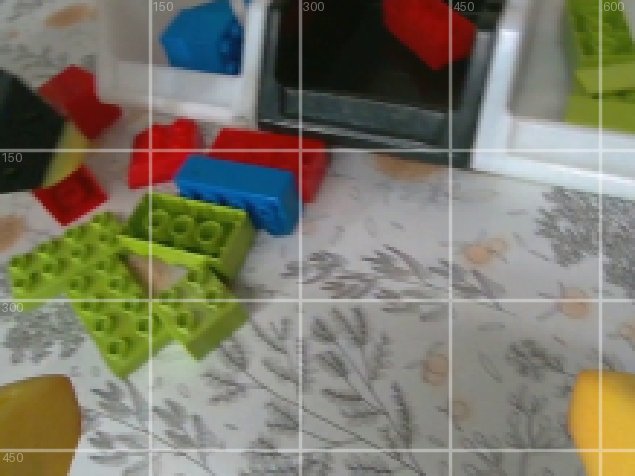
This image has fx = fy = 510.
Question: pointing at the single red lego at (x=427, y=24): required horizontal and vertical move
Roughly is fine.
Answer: Right by 3 inches, up by 1 inch.

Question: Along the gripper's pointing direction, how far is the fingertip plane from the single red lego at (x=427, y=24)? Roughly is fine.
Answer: Approx. 11 inches.

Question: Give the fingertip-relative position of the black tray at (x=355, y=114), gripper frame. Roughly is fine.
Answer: Right by 1 inch, up by 0 inches, forward by 8 inches.

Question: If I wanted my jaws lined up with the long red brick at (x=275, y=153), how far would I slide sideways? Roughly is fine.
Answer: Left by 1 inch.

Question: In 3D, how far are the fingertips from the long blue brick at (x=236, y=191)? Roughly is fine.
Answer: Approx. 7 inches.

